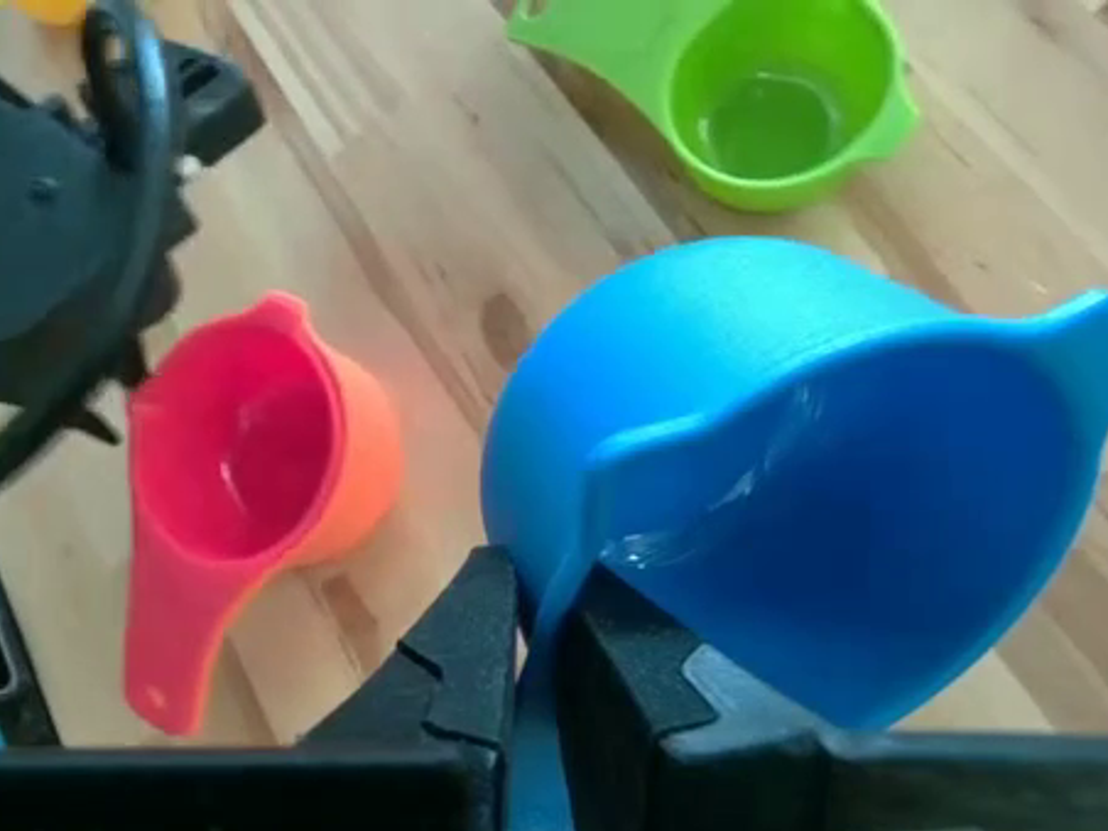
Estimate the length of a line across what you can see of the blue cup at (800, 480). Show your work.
Actual size ~ 7.8 cm
Edges: (488, 430), (1076, 525)
Size in the image = sqrt((1076 - 488)**2 + (525 - 430)**2) = 596 px
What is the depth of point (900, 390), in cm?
11.8
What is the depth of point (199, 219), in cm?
34.4
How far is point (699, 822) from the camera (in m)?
0.052
